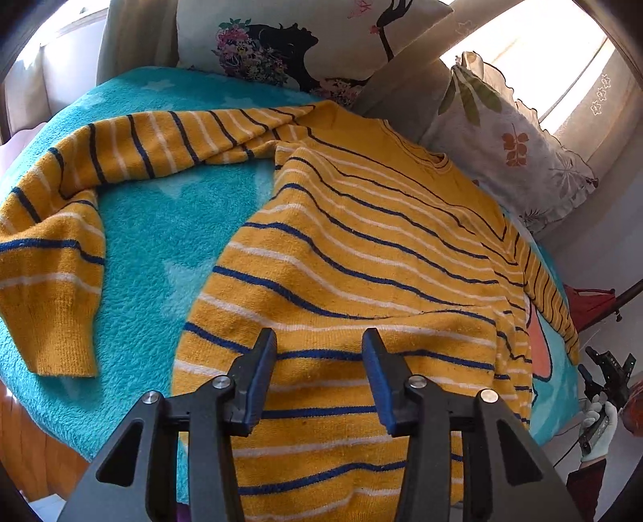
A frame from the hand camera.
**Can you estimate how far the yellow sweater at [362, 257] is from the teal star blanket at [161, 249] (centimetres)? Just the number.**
15.2

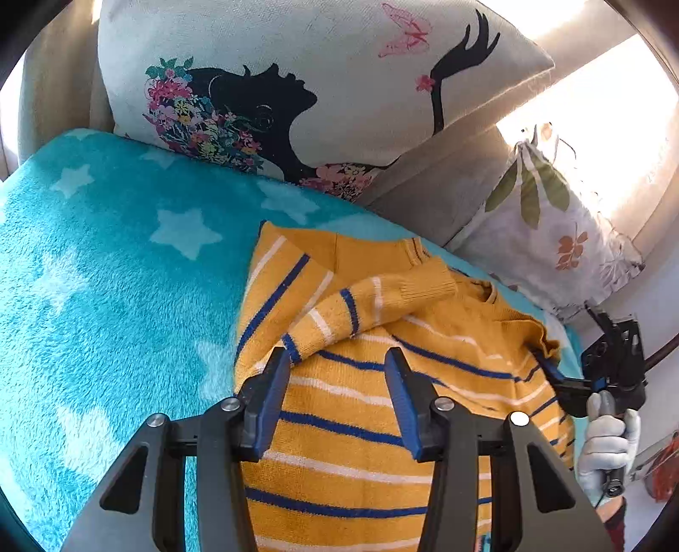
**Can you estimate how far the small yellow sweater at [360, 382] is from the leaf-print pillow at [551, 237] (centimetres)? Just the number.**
32.7

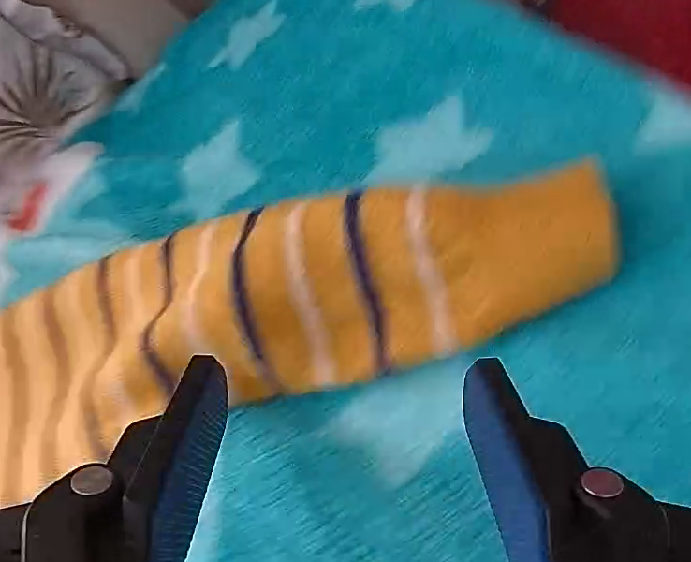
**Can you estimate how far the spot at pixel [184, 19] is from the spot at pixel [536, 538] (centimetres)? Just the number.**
42.0

